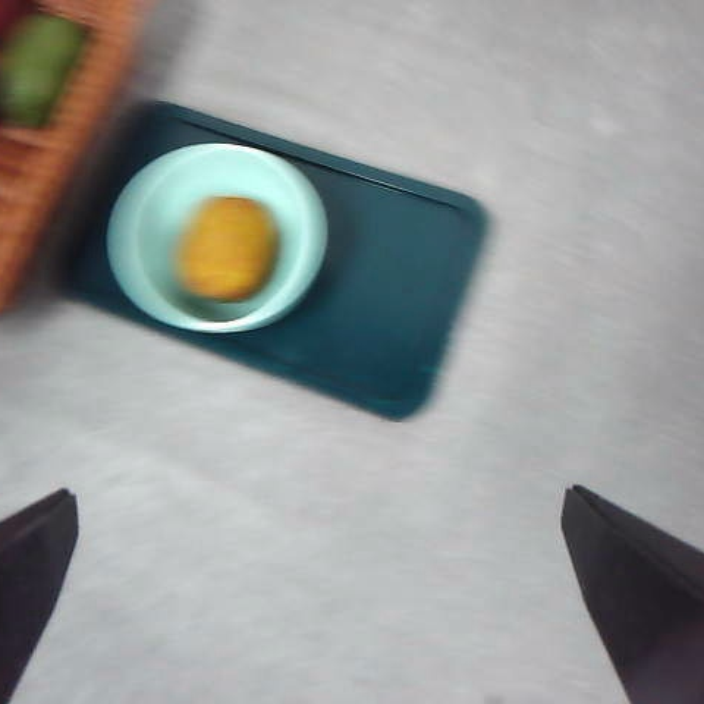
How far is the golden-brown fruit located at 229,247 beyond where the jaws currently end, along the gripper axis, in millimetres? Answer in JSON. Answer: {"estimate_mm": 290}
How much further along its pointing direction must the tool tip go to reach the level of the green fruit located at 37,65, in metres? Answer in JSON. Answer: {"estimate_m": 0.365}
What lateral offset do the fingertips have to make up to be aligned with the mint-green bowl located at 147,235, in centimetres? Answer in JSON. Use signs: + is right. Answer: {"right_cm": -10.7}
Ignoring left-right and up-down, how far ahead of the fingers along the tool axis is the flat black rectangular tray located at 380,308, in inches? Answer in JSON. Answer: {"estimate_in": 12.2}
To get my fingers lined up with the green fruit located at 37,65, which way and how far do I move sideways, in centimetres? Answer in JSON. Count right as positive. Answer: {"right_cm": -18.3}
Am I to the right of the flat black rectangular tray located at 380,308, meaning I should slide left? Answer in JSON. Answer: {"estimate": false}
